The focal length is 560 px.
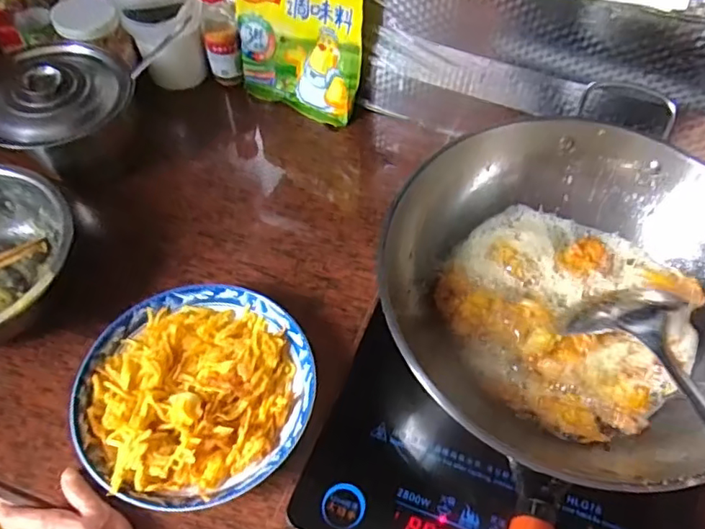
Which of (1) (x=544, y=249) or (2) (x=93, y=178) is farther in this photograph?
(2) (x=93, y=178)

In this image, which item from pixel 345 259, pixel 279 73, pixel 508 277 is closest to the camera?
pixel 508 277

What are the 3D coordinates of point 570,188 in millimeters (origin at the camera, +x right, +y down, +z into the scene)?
(228, -79, 578)

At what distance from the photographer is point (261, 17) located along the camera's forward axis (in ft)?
2.298

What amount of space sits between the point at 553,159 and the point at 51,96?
0.532m

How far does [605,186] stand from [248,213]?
1.306 feet

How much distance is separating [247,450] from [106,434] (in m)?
0.125

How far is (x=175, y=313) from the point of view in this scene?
56.3 cm

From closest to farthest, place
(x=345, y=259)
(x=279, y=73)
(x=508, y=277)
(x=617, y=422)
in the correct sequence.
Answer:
1. (x=617, y=422)
2. (x=508, y=277)
3. (x=345, y=259)
4. (x=279, y=73)

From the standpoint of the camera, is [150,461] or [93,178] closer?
[150,461]

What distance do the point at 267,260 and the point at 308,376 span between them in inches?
6.61

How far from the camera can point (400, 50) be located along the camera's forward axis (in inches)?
27.28

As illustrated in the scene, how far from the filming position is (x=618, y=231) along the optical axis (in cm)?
57.2

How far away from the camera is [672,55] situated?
0.779 metres

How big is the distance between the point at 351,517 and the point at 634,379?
0.277 m

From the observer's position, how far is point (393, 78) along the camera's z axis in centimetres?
72.2

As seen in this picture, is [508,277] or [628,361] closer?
[628,361]

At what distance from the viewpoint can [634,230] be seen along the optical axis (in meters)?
0.564

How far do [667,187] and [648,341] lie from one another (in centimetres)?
20.3

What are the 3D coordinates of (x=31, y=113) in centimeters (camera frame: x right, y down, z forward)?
(-33.7, -15.7, 62.5)

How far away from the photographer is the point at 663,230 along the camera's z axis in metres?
0.547

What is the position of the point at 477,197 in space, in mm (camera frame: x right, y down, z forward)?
(109, -57, 486)

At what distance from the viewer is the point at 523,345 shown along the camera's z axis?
507mm
